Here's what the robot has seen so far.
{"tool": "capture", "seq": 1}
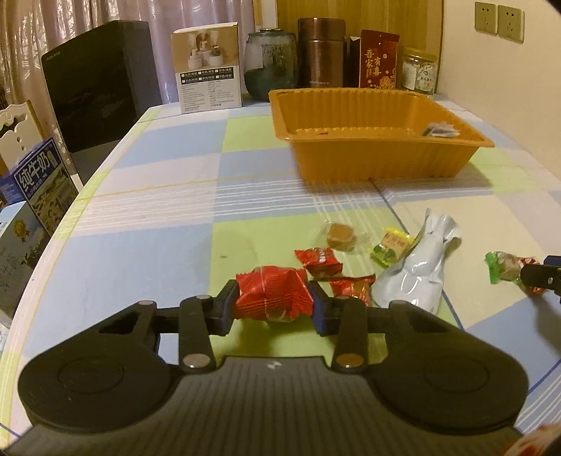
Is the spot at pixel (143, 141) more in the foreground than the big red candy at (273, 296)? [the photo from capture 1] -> No
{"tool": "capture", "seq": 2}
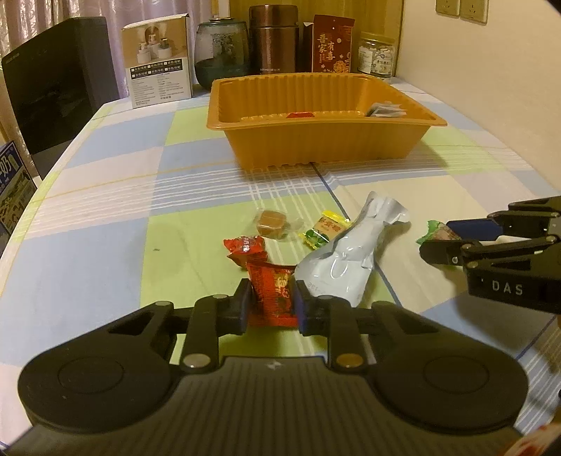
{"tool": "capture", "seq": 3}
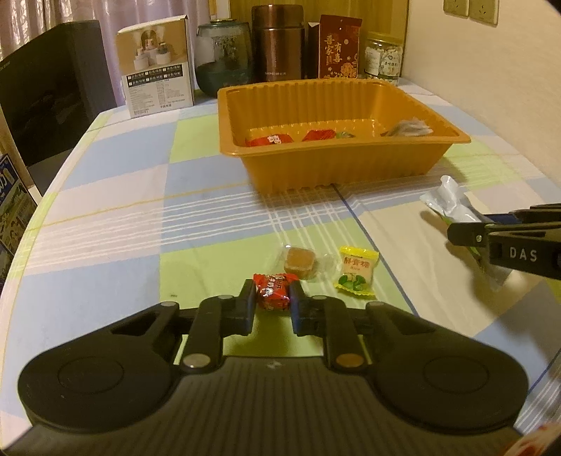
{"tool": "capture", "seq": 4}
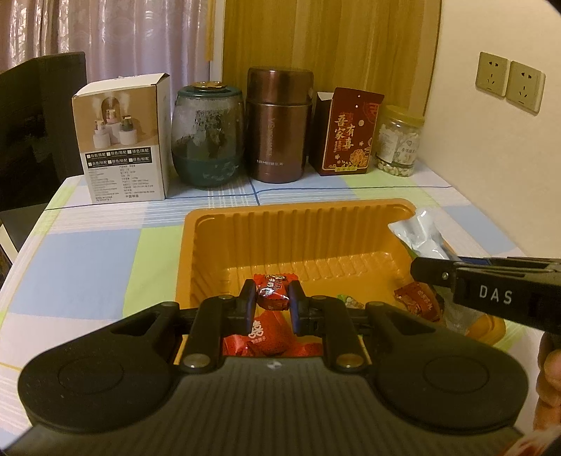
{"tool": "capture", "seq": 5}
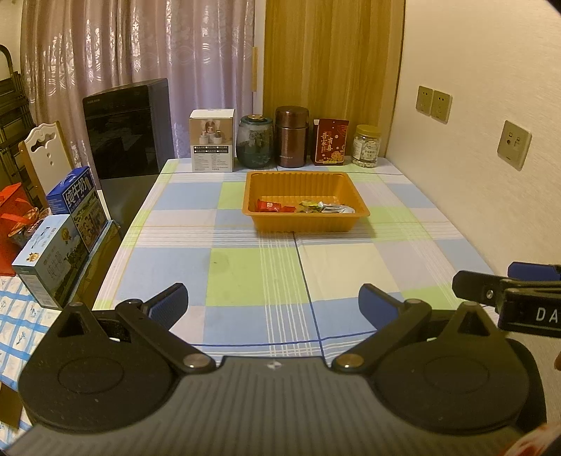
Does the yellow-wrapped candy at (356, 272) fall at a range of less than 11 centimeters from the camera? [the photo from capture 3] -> No
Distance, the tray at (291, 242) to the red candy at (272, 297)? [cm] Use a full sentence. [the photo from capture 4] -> Between the tray at (291, 242) and the red candy at (272, 297), the distance is 15.3 centimeters.
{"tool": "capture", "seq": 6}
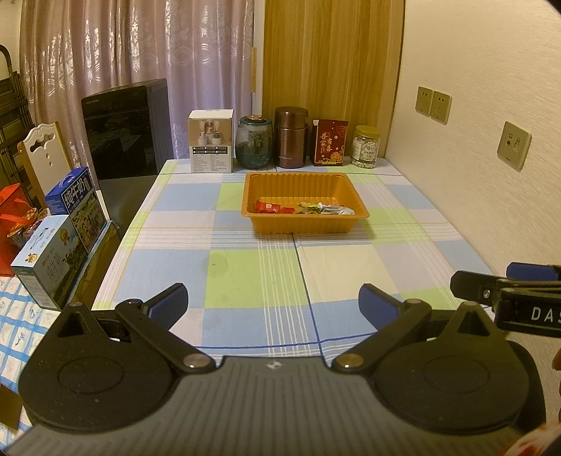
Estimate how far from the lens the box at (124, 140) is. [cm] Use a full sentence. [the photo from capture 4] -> The picture puts the box at (124, 140) at a depth of 31.4 centimeters.
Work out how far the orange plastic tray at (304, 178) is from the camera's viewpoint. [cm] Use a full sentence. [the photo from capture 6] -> Seen from the camera, the orange plastic tray at (304, 178) lies at a depth of 69.1 centimeters.
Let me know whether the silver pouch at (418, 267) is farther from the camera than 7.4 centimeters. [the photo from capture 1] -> Yes
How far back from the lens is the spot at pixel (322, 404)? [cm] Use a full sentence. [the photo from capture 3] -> The spot at pixel (322, 404) appears at a camera distance of 4.5 centimeters.
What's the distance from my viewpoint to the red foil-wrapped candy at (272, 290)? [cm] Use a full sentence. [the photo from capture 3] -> The depth at the red foil-wrapped candy at (272, 290) is 14.8 centimeters.
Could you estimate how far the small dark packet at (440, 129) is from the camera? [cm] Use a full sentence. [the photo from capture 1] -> From the look of it, the small dark packet at (440, 129) is 23.0 centimeters from the camera.
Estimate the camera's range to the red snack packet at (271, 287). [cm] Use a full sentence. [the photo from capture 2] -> Measured from the camera, the red snack packet at (271, 287) is 14.8 centimeters away.
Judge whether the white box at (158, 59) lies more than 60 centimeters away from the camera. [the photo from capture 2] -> No
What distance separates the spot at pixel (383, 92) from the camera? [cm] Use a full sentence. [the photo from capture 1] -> The spot at pixel (383, 92) appears at a camera distance of 37.3 centimeters.
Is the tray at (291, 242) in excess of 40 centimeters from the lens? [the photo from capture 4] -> No
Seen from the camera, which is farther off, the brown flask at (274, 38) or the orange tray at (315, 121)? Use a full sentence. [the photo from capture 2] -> Between the brown flask at (274, 38) and the orange tray at (315, 121), the one lying at greater depth is the brown flask.
